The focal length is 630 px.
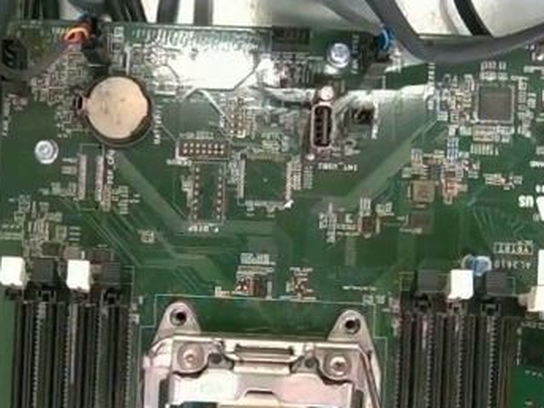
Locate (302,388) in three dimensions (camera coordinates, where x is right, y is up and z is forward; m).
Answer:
(0.010, -0.058, 0.192)

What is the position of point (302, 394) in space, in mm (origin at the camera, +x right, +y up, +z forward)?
(10, -59, 192)

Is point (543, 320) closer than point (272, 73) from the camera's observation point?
Yes

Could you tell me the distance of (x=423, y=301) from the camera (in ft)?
0.642

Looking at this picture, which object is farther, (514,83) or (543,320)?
(514,83)

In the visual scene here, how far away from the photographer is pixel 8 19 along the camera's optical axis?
0.211 metres

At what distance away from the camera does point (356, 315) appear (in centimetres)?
20.1

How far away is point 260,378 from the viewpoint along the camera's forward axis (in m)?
0.192

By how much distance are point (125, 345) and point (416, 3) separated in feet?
0.505

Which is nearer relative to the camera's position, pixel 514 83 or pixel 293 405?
pixel 293 405

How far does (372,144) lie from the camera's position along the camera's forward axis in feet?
0.690

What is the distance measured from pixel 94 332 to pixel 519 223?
142 mm

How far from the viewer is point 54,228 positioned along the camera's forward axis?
7.95 inches

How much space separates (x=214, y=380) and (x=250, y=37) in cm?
11.2

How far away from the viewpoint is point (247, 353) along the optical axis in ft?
0.637

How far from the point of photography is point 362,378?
7.79 inches

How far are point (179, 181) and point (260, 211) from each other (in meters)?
0.028

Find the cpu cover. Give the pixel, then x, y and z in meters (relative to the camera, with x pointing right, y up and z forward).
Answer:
(258,358), at (-0.004, -0.049, 0.194)
